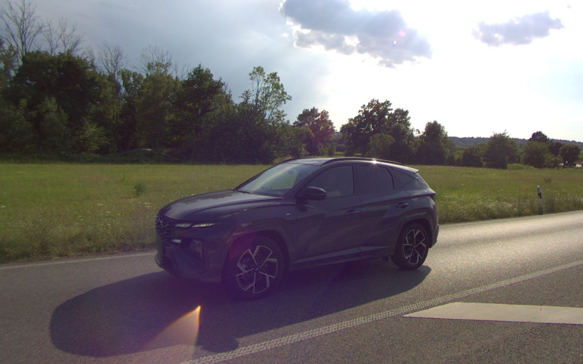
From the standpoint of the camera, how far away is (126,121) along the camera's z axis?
191ft

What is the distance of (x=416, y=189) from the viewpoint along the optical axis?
5741 mm

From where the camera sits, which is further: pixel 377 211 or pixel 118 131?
pixel 118 131

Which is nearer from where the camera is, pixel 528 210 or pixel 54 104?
pixel 528 210

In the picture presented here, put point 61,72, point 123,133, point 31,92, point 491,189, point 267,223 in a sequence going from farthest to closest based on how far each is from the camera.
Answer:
1. point 123,133
2. point 61,72
3. point 31,92
4. point 491,189
5. point 267,223

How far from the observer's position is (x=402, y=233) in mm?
5661

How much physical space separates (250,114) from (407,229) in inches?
1907

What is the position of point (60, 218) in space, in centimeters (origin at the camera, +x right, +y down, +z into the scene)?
(-515, 79, 825)

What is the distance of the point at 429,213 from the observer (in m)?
5.79

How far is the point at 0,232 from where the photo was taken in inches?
263

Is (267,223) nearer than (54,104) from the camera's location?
Yes

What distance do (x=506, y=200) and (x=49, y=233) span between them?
1450cm

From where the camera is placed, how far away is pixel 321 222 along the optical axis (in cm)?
461

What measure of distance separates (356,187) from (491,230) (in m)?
5.70

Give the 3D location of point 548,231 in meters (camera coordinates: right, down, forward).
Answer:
(6.45, 1.19, 9.02)

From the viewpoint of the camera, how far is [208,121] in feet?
162

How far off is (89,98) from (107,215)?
44.4 metres

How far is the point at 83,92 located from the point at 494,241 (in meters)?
48.3

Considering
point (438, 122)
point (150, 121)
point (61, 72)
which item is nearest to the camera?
point (61, 72)

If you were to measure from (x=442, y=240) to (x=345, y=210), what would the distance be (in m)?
2.20

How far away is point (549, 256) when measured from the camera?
632 cm

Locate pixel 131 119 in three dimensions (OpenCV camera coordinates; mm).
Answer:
(-25253, -9517, 57954)

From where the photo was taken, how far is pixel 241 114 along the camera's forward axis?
158 ft
